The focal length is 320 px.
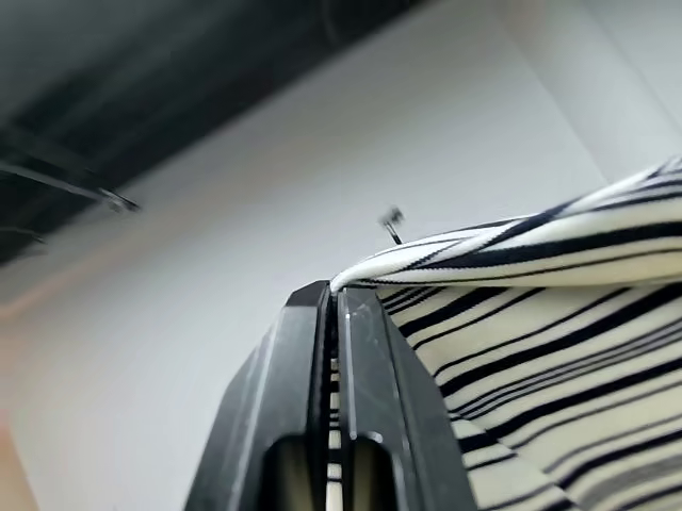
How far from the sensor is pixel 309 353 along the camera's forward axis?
6.5cm

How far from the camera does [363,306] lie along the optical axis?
0.079 m

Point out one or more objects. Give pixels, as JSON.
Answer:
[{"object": "white wall", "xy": [268, 181]}]

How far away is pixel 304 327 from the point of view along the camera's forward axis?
2.80 inches

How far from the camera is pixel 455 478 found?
0.213ft
